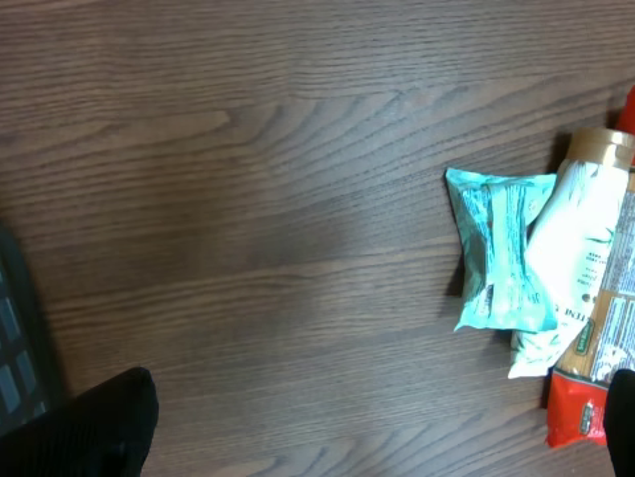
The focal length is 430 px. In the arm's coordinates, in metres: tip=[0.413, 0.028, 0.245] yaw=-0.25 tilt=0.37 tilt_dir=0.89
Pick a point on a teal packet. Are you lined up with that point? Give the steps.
Teal packet: pixel (498, 203)
Going straight down, the gripper lands at: (322, 243)
Gap right in the picture ≈ 0.130 m
Gap up in the picture ≈ 0.034 m
Picture right, in the arm's axes = (cos(yaw), sin(yaw)) = (cos(-0.25), sin(-0.25)) = (0.969, -0.247)
Picture up, in the arm's axes = (-sin(yaw), cos(yaw)) = (0.247, 0.969)
Move = gap right × picture right + gap up × picture up = 0.130 × (0.969, -0.247) + 0.034 × (0.247, 0.969) = (0.134, 0.001) m
Target = tip + move = (0.413, 0.028) + (0.134, 0.001) = (0.547, 0.029) m
Length of the move = √(0.134² + 0.001²) = 0.134 m
Lined up (within 0.02 m)? 0.134 ≥ 0.02, so no
